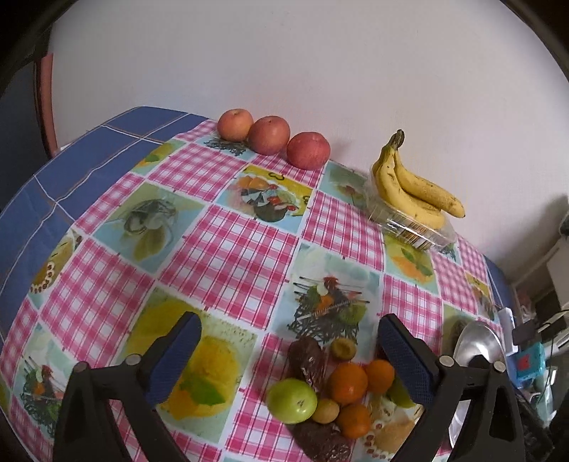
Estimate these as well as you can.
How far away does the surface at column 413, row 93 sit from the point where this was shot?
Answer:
0.288 metres.
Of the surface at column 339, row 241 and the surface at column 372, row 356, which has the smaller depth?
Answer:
The surface at column 372, row 356.
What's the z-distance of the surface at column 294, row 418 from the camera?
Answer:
0.125 metres.
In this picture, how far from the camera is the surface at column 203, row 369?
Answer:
0.162 metres.
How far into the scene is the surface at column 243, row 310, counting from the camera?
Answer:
0.207 metres.
